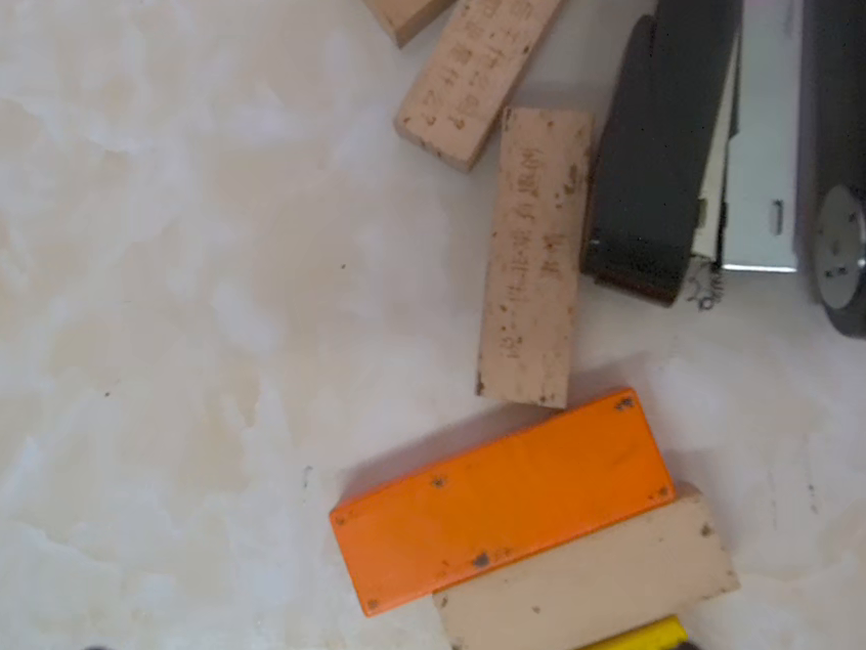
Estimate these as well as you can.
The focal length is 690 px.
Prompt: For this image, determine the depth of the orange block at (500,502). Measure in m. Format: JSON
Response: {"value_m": 0.187}

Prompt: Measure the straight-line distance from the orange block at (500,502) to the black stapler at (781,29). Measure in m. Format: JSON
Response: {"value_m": 0.133}

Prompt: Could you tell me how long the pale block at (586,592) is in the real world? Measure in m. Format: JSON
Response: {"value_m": 0.075}

